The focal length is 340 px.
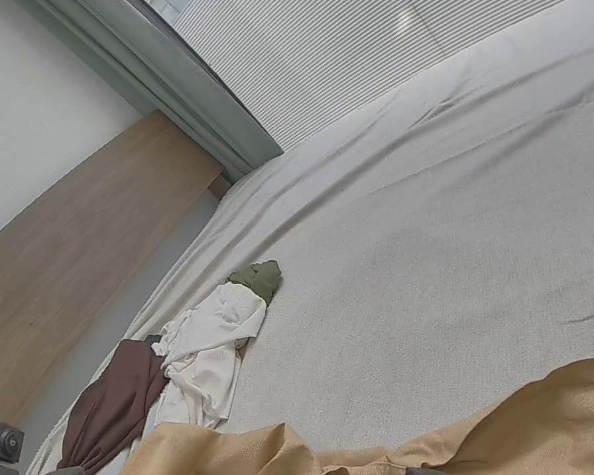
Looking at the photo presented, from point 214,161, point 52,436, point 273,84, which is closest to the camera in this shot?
point 52,436

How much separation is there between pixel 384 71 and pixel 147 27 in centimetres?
86.5

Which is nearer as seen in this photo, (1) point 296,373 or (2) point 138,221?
(1) point 296,373

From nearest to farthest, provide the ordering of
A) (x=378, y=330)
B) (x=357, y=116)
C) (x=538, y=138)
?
(x=378, y=330) → (x=538, y=138) → (x=357, y=116)

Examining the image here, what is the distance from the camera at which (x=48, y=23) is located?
3.819 feet

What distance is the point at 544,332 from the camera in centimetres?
21.2

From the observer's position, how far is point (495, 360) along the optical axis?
0.731 ft

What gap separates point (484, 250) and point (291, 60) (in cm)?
116.5

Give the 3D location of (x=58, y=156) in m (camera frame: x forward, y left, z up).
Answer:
(1.043, 0.826, 0.321)

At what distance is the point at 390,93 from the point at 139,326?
0.986 meters

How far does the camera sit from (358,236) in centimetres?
48.1

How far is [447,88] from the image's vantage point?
0.726 m

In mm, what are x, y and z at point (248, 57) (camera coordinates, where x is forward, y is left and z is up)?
(1289, 168, 705)

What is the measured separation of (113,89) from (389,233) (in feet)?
4.700

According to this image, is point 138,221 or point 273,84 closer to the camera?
point 138,221

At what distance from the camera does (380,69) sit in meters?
1.166

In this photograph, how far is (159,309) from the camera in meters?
0.874

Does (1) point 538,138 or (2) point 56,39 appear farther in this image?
(2) point 56,39

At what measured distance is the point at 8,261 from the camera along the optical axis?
2.483ft

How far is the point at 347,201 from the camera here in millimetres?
595

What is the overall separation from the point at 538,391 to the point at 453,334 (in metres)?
0.105

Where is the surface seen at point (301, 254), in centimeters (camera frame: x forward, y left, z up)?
(55.6, -0.7, -2.6)

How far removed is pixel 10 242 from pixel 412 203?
3.326ft
